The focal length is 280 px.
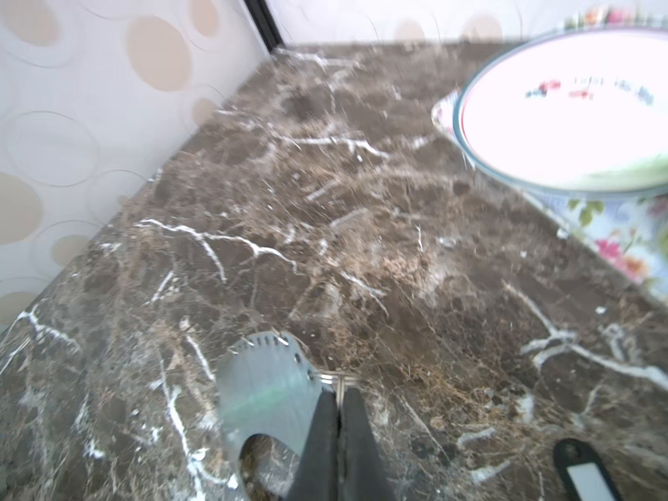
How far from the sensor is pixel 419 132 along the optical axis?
1.032ft

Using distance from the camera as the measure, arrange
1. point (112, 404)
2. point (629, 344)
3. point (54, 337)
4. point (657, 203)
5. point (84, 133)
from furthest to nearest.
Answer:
1. point (84, 133)
2. point (54, 337)
3. point (112, 404)
4. point (657, 203)
5. point (629, 344)

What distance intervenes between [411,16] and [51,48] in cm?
52.5

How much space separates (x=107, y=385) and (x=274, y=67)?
1.767 feet

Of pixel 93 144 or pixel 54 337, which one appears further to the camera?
pixel 93 144

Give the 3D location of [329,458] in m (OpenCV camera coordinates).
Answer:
(-0.001, 0.045, 0.066)

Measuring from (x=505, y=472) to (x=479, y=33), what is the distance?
47.9 cm

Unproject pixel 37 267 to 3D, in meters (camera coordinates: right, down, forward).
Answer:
(-0.485, 0.026, 0.470)

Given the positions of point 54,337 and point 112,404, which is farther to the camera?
point 54,337

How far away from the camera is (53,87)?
0.417 metres

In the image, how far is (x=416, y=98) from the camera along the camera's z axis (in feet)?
1.135

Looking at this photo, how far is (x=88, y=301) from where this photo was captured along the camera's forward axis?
37.9cm

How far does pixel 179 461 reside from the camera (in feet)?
0.749

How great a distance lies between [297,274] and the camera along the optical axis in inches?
10.96

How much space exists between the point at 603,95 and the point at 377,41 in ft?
1.201

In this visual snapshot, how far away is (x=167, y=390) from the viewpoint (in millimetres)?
266

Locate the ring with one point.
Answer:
(264,390)

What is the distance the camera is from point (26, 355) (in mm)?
368
